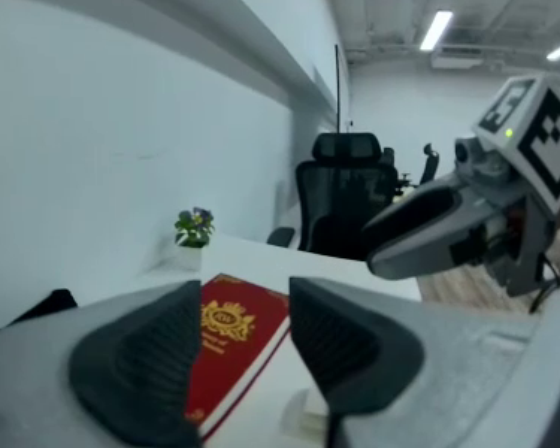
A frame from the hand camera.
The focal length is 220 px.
I want to know how far the point at [320, 111] is from the camera. Answer: 202.3 cm
Could you estimate how far the point at [176, 44] is from the camera? Answer: 40.5 cm
Find the depth of the point at [259, 190]. Answer: 100.5 cm
In three-dimensional space, how far apart are the point at [357, 126] and the point at [153, 50]? Answer: 422.1 cm
